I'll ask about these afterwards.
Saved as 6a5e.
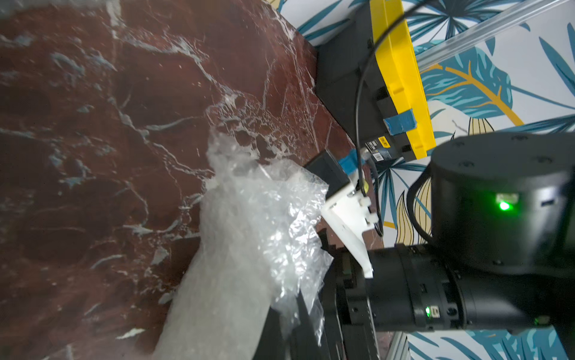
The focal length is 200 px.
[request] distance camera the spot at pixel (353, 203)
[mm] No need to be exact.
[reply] The photo places the spot at pixel (353, 203) at a depth of 160 mm.
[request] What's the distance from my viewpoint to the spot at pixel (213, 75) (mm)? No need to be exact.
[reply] The spot at pixel (213, 75) is at a depth of 238 mm.
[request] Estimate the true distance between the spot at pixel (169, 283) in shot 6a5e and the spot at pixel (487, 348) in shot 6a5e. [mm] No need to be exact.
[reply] The vector from the spot at pixel (169, 283) in shot 6a5e to the spot at pixel (487, 348) in shot 6a5e has a length of 782 mm.
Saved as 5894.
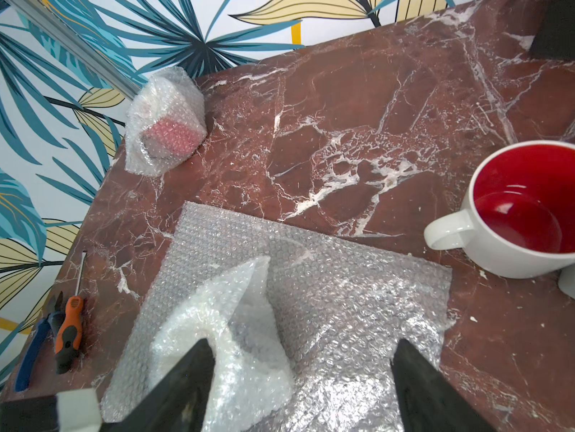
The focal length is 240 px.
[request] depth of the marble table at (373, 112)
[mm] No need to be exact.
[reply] The distance between the lens and the marble table at (373, 112) is 340 mm.
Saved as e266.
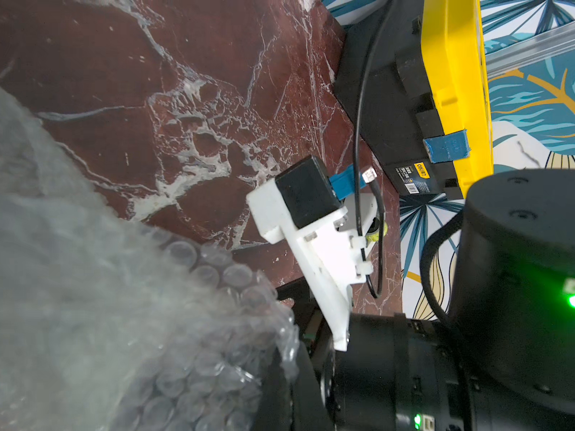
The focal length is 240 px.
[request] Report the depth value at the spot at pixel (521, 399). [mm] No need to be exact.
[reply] The spot at pixel (521, 399) appears at a camera distance of 97 mm.
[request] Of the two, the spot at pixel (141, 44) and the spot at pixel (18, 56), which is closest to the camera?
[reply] Weighing the spot at pixel (141, 44) against the spot at pixel (18, 56) for camera distance, the nearer is the spot at pixel (18, 56).
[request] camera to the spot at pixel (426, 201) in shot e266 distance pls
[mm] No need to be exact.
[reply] From where the picture was taken, the spot at pixel (426, 201) in shot e266 is about 613 mm away.
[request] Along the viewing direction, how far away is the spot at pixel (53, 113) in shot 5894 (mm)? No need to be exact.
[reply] The spot at pixel (53, 113) in shot 5894 appears at a camera distance of 583 mm.
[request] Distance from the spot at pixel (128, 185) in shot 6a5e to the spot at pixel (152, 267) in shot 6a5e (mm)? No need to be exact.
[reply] The distance separating the spot at pixel (152, 267) in shot 6a5e and the spot at pixel (128, 185) in shot 6a5e is roughly 63 mm.
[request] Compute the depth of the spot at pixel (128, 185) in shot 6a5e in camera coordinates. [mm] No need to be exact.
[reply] The camera is separated from the spot at pixel (128, 185) in shot 6a5e by 156 mm.
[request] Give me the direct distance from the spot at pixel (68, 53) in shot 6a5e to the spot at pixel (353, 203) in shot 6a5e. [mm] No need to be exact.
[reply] The spot at pixel (353, 203) in shot 6a5e lies at a distance from the spot at pixel (68, 53) in shot 6a5e of about 233 mm.
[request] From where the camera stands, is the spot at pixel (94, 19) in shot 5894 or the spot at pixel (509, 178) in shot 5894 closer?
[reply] Out of the spot at pixel (94, 19) in shot 5894 and the spot at pixel (509, 178) in shot 5894, closest to the camera is the spot at pixel (509, 178) in shot 5894.
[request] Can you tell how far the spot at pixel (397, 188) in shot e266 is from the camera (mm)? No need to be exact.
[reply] The camera sees the spot at pixel (397, 188) in shot e266 at a depth of 562 mm.
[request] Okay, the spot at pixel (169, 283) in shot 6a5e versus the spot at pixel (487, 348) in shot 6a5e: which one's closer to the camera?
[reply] From the camera's viewpoint, the closer of the spot at pixel (169, 283) in shot 6a5e and the spot at pixel (487, 348) in shot 6a5e is the spot at pixel (169, 283) in shot 6a5e.
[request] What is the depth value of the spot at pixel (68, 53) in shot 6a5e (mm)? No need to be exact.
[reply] The estimated depth of the spot at pixel (68, 53) in shot 6a5e from the camera is 143 mm.
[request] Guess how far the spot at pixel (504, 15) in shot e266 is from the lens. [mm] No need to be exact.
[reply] The range from the camera to the spot at pixel (504, 15) in shot e266 is 428 mm.
